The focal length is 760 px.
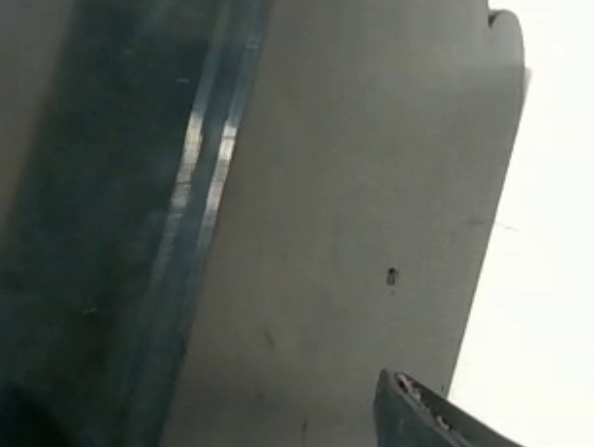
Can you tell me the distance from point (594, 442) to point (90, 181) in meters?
0.206

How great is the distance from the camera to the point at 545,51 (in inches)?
12.05

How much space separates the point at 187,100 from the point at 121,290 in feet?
0.123

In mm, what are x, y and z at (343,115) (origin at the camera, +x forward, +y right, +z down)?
(172, 9, -23)

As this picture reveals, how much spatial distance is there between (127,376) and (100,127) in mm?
50

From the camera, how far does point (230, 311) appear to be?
14.5 centimetres

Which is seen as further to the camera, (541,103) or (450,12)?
(541,103)

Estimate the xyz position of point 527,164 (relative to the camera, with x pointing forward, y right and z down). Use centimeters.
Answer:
(30.0, 8.5, -2.1)

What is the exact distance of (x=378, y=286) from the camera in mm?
210

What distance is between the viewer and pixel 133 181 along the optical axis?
14.4 cm

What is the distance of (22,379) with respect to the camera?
147mm

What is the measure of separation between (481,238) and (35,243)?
0.601ft

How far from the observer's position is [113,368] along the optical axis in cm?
13.8

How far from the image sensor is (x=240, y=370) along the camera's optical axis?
0.152 m

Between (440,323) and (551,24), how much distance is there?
0.124 m

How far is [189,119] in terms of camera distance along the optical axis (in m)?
0.141

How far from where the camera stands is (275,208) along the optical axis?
0.154 meters

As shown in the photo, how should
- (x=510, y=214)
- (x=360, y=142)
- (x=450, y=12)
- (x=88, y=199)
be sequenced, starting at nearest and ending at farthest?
(x=88, y=199), (x=360, y=142), (x=450, y=12), (x=510, y=214)

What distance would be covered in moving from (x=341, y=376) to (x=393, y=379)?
5.7 centimetres

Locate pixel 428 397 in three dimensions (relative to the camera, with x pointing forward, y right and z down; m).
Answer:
(0.129, 0.022, 0.029)

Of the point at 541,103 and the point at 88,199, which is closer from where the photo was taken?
the point at 88,199

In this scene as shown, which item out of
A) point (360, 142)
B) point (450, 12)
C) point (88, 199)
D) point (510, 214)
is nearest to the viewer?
point (88, 199)

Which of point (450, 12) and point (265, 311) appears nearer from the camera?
point (265, 311)
